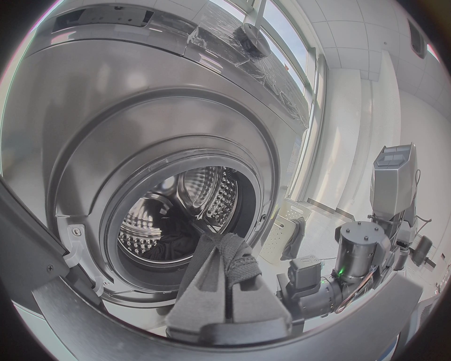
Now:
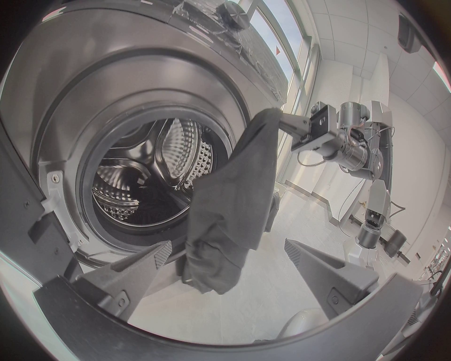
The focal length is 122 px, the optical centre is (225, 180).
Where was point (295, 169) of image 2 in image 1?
[317, 185]
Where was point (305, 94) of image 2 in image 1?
[318, 108]
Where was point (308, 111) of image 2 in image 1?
[323, 124]
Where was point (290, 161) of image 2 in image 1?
[311, 177]
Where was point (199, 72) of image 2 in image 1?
[224, 113]
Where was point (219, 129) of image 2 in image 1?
[246, 170]
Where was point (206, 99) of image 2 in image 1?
[233, 140]
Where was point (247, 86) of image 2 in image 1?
[272, 120]
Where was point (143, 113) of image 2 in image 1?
[167, 167]
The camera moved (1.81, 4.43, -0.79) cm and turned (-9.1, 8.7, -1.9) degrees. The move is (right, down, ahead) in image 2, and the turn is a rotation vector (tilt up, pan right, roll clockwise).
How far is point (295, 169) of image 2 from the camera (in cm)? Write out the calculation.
Match in image 1: (317, 185)
Lens distortion: too large to triangulate
Depth ≈ 217.7 cm
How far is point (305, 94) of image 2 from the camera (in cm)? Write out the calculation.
Match in image 1: (318, 108)
Lens distortion: too large to triangulate
Depth ≈ 156.9 cm
